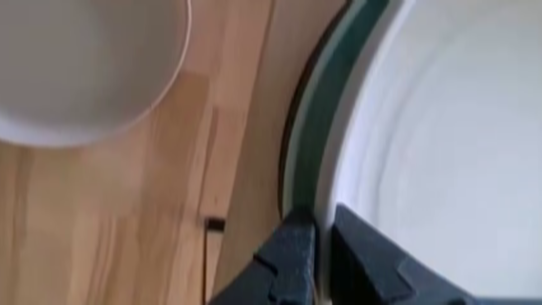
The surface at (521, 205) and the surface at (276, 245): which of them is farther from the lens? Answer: surface at (521, 205)
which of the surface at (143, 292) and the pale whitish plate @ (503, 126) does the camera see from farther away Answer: surface at (143, 292)
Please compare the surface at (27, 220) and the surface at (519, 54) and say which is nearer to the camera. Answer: surface at (519, 54)
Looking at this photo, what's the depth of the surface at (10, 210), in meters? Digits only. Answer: 0.307
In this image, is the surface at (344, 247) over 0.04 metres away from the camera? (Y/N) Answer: Y
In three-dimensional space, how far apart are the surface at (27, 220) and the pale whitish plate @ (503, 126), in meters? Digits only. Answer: 0.318
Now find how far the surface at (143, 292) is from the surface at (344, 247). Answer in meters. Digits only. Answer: 0.297
